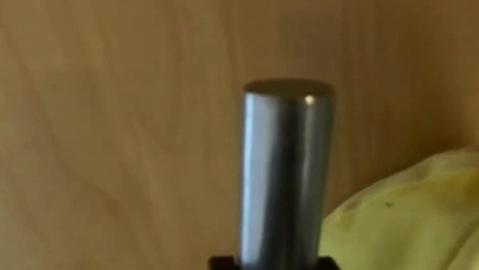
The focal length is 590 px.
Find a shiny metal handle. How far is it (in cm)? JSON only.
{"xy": [289, 103], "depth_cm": 13.5}
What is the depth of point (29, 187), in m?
0.24
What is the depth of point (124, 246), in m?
0.25
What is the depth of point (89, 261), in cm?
25.7
